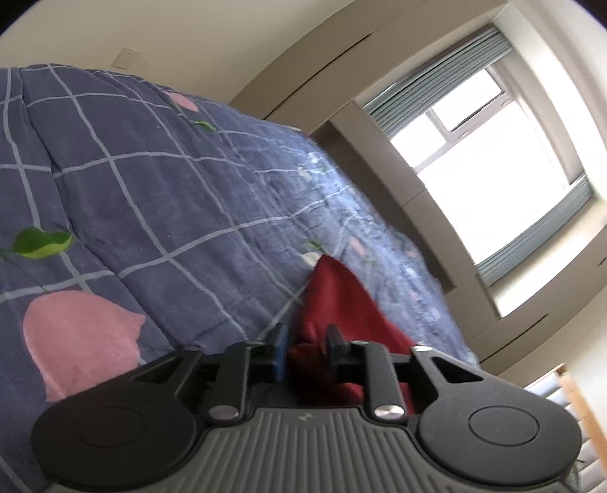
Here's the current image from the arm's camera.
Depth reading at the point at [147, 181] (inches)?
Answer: Roughly 4.8 in.
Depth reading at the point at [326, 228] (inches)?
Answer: Roughly 13.6 in.
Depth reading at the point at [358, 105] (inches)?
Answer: Roughly 59.4 in.
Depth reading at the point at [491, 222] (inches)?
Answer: Roughly 82.6 in.
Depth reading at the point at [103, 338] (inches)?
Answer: Roughly 2.6 in.
